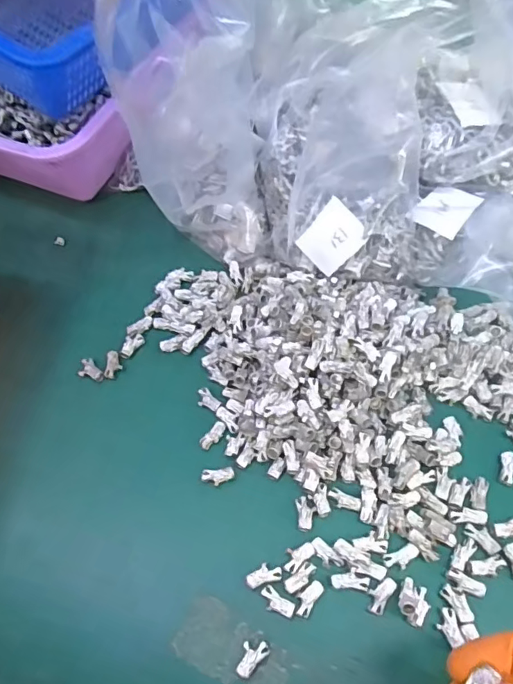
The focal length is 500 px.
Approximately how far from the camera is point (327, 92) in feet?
1.466

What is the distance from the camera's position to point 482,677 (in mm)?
195

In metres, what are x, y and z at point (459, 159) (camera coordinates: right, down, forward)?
(0.164, -0.145, 0.425)

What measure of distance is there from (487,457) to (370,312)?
0.424 ft

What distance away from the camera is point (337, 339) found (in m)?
0.351

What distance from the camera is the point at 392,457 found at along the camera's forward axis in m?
0.336

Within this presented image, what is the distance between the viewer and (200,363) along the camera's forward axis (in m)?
0.389

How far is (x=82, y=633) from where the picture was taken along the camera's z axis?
0.284 m

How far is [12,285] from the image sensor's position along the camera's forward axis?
0.436 m

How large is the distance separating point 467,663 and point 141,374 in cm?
28.5

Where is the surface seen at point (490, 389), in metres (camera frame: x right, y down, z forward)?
(0.166, 0.036, 0.357)

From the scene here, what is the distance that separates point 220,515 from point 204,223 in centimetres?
26.0

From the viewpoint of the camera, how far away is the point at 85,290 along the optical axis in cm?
44.1

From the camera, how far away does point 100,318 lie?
1.401 feet

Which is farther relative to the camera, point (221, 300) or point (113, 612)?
point (221, 300)

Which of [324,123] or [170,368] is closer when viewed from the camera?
[170,368]

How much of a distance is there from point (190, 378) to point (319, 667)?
0.213 m

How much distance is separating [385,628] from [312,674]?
0.051m

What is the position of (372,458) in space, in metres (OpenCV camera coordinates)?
(0.078, 0.080, 0.331)

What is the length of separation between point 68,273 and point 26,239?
6.1 cm

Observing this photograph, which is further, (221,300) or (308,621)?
(221,300)

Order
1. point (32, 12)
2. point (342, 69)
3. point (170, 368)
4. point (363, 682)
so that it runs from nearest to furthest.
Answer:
point (363, 682)
point (170, 368)
point (342, 69)
point (32, 12)

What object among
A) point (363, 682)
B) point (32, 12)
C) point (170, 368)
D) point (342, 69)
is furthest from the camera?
point (32, 12)
